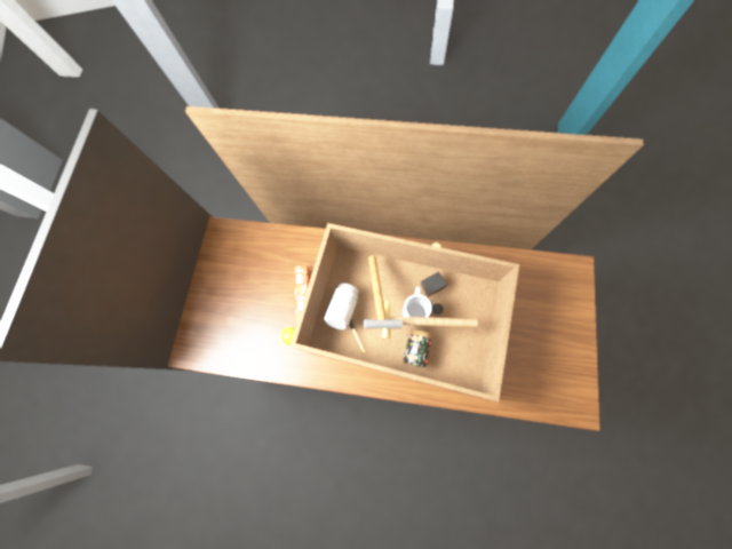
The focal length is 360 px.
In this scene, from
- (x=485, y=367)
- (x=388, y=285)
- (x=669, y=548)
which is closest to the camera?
(x=485, y=367)

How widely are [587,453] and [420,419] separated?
2.835ft

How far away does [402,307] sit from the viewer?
1.23 metres

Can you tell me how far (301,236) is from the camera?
4.381ft

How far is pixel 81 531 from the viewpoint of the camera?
6.271 ft

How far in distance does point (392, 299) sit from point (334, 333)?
23.1 cm

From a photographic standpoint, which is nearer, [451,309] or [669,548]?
[451,309]

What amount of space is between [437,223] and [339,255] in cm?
66.2

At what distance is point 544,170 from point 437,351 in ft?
2.36

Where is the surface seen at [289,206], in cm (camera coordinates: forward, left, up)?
(180.2, 37.9, 34.0)

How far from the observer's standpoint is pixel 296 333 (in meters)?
1.06

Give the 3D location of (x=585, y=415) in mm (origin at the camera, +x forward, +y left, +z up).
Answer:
(1106, -671, -433)

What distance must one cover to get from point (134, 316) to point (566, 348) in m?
1.33

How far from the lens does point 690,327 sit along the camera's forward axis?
2.00m

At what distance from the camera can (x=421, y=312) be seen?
1.22 m

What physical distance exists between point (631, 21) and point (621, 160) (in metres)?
1.06

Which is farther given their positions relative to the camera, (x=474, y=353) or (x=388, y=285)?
(x=388, y=285)

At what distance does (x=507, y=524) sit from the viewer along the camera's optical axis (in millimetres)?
1799

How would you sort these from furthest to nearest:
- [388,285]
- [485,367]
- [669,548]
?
[669,548]
[388,285]
[485,367]

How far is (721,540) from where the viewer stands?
172.6cm

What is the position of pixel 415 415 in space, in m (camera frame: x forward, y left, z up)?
(1.967, -0.271, -0.769)

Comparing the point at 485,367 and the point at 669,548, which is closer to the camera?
the point at 485,367

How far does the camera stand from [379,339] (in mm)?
1208
